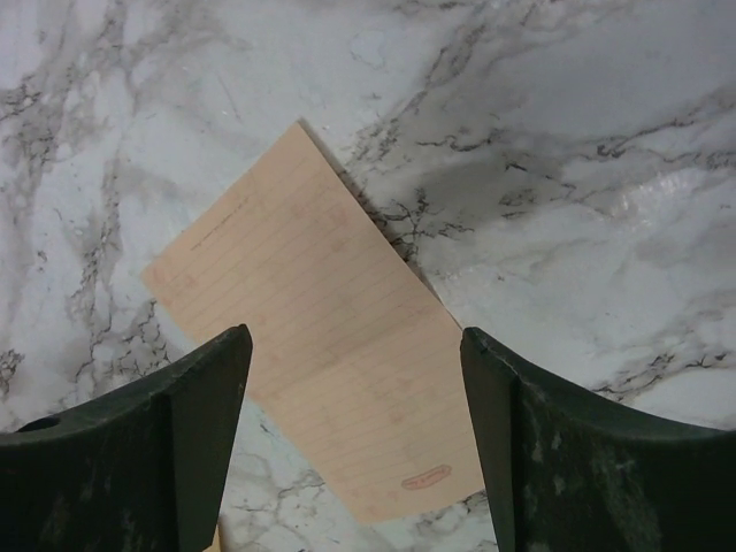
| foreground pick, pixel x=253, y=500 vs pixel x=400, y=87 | Pixel x=400, y=87. |
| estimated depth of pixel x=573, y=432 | 0.066 m. |
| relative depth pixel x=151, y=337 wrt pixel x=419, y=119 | 0.101 m. |
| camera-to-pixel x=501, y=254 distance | 0.197 m. |
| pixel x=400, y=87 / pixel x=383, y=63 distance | 0.011 m. |
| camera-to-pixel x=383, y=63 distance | 0.178 m. |
